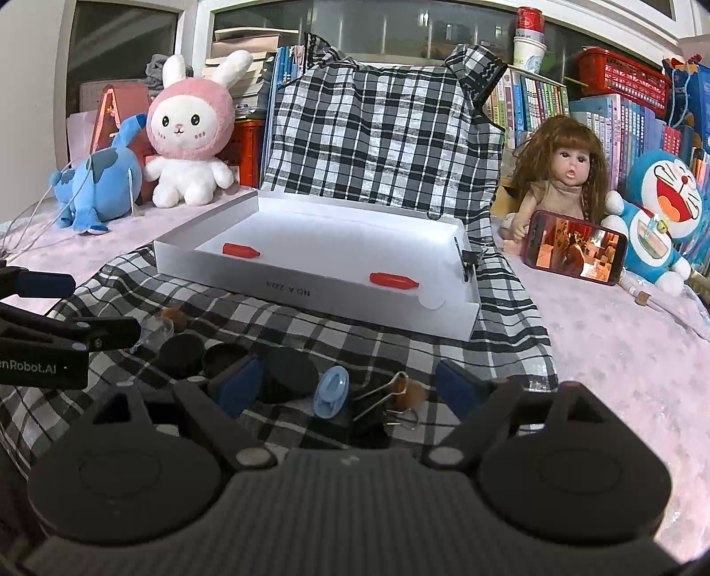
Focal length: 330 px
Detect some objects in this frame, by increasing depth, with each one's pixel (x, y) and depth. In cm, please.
black binder clip: [376, 406], 17.0 cm
blue oval plastic object: [330, 395], 18.1 cm
black round object: [290, 374], 18.7 cm
black round object: [180, 357], 19.0 cm
black round object: [217, 358], 20.0 cm
black binder clip: [469, 259], 30.5 cm
red plastic object: [380, 278], 30.8 cm
red plastic object: [242, 251], 33.7 cm
white cardboard box: [400, 268], 34.3 cm
smartphone: [554, 243], 38.8 cm
brown-haired doll: [562, 169], 39.8 cm
blue plush toy: [106, 187], 39.9 cm
pink white bunny plush: [191, 120], 45.1 cm
red plastic object: [243, 150], 58.4 cm

